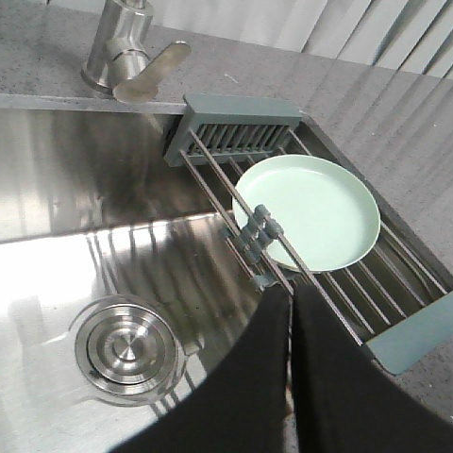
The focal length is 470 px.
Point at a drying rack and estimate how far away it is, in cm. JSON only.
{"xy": [417, 332], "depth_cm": 45.3}
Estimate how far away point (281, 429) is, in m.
0.062
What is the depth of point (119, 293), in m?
0.546
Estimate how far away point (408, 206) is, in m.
0.650
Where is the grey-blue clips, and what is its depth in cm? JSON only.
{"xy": [259, 231], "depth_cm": 49.7}
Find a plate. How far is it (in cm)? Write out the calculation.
Location: (313, 210)
Opposite edges: (271, 158), (363, 255)
Apparent size = sqrt((363 - 271)^2 + (255 - 158)^2) = 134 px
Actual size ≈ 17.2 cm
Distance from the camera = focal length * actual size / apparent size = 470 * 17.2 / 134 = 60.3 cm
